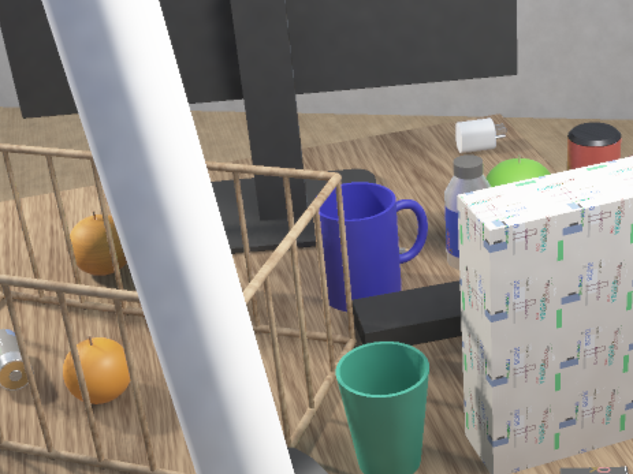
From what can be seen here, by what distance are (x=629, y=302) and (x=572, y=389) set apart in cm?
8.3

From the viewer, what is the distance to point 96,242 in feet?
3.90

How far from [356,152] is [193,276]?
856 millimetres

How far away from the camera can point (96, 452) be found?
93.5 cm

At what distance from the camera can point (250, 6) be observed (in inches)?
45.61

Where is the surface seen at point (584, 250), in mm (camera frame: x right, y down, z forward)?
(194, 10, 806)

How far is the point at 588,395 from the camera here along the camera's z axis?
873 millimetres

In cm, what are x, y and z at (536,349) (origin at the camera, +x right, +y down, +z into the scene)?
(16.6, 8.4, 83.6)

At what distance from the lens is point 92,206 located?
1.37 metres

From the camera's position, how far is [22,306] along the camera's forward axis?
1.19m

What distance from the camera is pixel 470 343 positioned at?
867 mm

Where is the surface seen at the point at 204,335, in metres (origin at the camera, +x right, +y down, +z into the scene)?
(-0.061, 0.054, 0.614)

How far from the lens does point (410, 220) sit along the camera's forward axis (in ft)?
4.17

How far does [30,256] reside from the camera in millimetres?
1156
